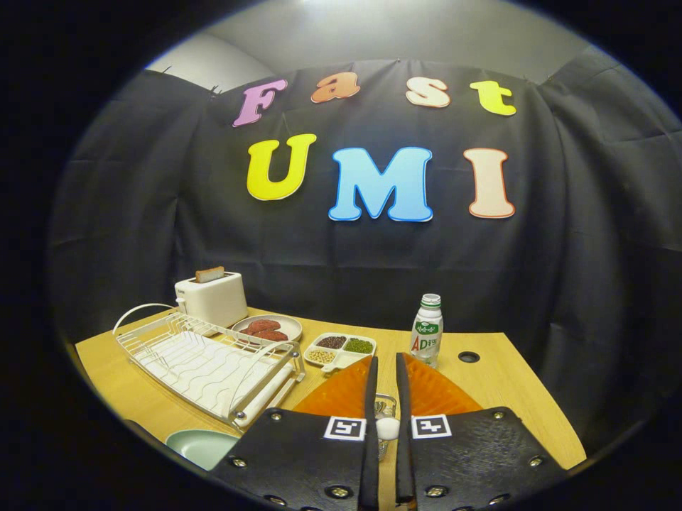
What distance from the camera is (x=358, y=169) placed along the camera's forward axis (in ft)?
2.491

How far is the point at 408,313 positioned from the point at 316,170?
0.668m

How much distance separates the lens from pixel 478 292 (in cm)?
66.9

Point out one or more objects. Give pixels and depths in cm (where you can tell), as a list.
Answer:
- dish rack [209, 362]: 41.0 cm
- pale green plate [202, 447]
- white rounded spoon [387, 427]
- white toaster [210, 298]: 56.4 cm
- round dish [268, 328]: 62.2 cm
- small white bottle [427, 338]: 38.5 cm

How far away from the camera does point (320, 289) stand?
822 millimetres

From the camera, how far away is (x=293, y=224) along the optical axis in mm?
833

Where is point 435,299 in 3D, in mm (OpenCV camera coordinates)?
(169, 91, 388)

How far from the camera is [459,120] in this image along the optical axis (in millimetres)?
646

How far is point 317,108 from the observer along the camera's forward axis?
78.6 cm

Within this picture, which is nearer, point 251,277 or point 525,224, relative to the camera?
point 525,224

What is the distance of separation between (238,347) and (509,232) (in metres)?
0.894

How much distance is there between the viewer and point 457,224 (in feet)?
2.235

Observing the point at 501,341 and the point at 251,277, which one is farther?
the point at 251,277

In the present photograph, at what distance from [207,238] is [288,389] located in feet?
2.752

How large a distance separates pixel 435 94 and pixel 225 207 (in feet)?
3.302

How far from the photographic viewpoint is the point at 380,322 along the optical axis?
77.5 centimetres

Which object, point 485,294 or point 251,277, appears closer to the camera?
point 485,294

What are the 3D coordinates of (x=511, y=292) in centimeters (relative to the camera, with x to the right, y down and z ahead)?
(57.4, 14.5, 63.1)
